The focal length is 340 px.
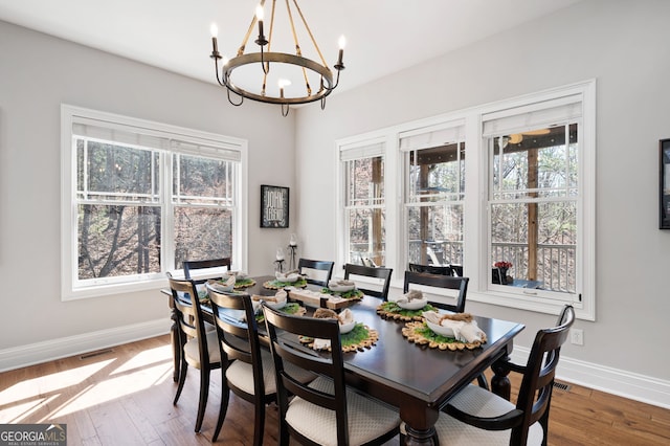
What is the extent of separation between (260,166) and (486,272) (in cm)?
328

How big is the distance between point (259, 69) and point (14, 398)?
3731 millimetres

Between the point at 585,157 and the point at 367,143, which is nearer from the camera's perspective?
the point at 585,157

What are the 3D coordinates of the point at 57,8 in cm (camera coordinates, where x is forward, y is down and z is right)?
(285, -180, -234)

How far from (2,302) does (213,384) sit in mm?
2107

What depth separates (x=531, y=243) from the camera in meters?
3.17

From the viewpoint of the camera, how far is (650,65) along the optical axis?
2.49 m

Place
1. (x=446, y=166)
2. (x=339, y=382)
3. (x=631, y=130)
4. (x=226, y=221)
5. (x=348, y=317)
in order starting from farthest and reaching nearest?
(x=226, y=221), (x=446, y=166), (x=631, y=130), (x=348, y=317), (x=339, y=382)

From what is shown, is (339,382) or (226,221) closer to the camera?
(339,382)

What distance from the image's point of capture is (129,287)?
3.74 metres

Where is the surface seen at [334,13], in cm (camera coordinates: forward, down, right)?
(288, -179, 0)

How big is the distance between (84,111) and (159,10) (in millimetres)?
1363

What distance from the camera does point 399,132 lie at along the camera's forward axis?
13.1 ft

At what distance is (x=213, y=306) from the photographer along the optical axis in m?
1.94

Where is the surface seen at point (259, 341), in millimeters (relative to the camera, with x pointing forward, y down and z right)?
(1744, 612, -391)

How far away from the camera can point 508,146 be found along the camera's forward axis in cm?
329

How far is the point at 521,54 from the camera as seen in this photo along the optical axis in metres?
3.08

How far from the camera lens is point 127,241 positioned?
12.6 feet

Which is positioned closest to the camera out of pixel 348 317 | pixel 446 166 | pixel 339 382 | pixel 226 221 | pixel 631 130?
pixel 339 382

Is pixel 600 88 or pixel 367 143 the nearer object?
pixel 600 88

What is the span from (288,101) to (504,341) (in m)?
2.08

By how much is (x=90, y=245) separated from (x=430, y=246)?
3.71 metres

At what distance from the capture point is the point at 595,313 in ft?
8.92
